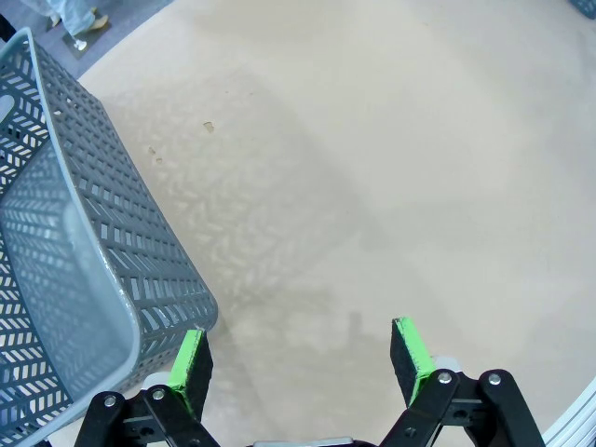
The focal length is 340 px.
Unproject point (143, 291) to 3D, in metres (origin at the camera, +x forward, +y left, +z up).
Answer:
(0.159, 0.079, -0.034)

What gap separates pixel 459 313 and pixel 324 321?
0.342 feet

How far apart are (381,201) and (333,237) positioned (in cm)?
4.6

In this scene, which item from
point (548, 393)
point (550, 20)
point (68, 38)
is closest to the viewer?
point (548, 393)

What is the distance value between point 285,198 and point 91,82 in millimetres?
278

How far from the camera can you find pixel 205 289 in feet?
0.834

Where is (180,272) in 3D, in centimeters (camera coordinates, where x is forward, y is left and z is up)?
(22.8, 8.3, -3.3)

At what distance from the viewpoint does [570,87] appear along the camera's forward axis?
24.2cm

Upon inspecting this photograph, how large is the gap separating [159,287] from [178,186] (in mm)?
120

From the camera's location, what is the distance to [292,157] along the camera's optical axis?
266mm

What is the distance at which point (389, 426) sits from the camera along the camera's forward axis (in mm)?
224

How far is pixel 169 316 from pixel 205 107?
0.194 m

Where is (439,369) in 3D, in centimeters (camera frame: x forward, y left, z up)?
(9.3, -4.5, -4.5)

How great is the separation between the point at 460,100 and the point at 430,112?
3.3 centimetres

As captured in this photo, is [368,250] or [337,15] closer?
[368,250]

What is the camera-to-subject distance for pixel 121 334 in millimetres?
257

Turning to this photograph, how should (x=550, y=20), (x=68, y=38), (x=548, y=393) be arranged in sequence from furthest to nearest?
(x=68, y=38)
(x=550, y=20)
(x=548, y=393)

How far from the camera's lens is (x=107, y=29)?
4.907ft

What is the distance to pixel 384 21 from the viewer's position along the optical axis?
0.907 ft

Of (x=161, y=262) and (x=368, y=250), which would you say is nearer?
(x=161, y=262)

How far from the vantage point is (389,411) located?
22.6cm

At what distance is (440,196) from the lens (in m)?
0.245

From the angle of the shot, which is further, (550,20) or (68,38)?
(68,38)
